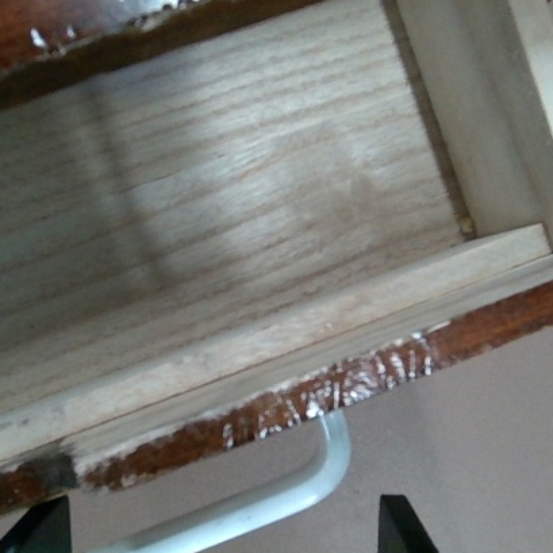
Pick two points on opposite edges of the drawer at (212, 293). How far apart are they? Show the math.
True size ≈ 8.1 cm
Opposite edges: (119, 31), (264, 437)
Size in pixels = √((264 − 119)² + (437 − 31)²) = 431 px
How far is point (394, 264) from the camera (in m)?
0.17
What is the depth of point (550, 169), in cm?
13.8
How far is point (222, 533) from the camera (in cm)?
17.6
